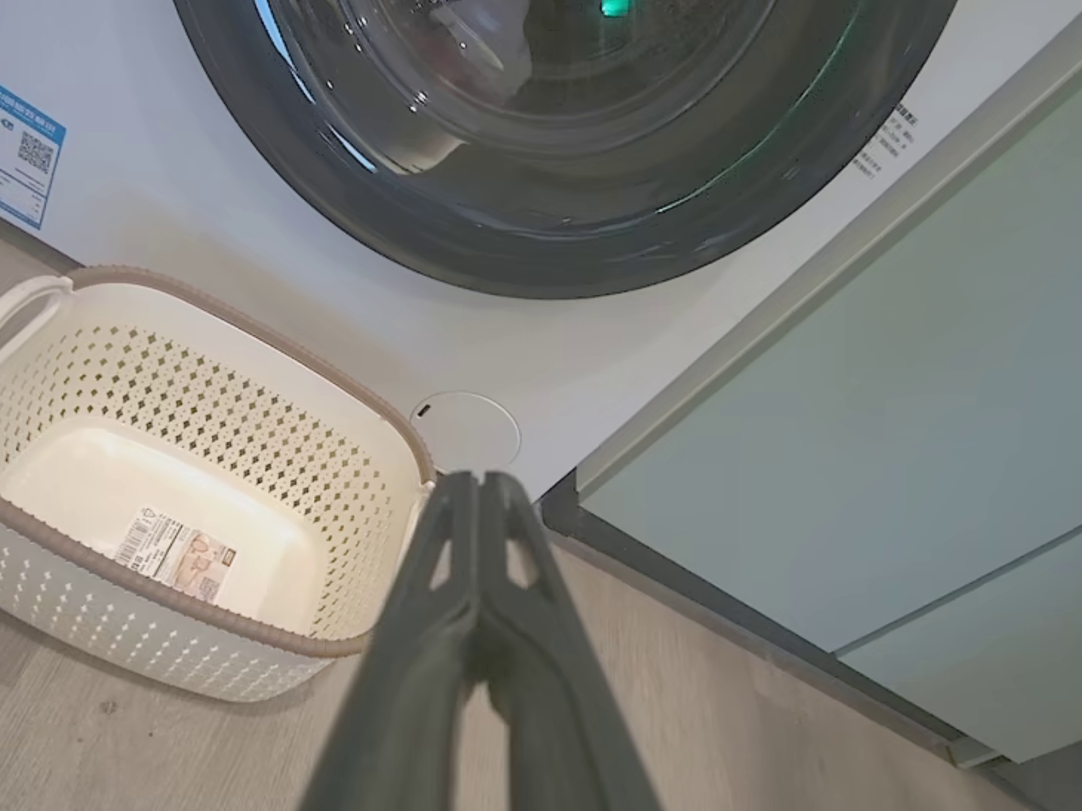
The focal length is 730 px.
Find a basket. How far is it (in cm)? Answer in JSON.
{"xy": [190, 482], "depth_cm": 60.5}
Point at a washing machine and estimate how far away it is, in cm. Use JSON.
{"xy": [486, 126], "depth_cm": 52.2}
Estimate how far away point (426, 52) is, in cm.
50.8
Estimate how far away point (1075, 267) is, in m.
0.541
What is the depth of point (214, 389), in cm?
58.2
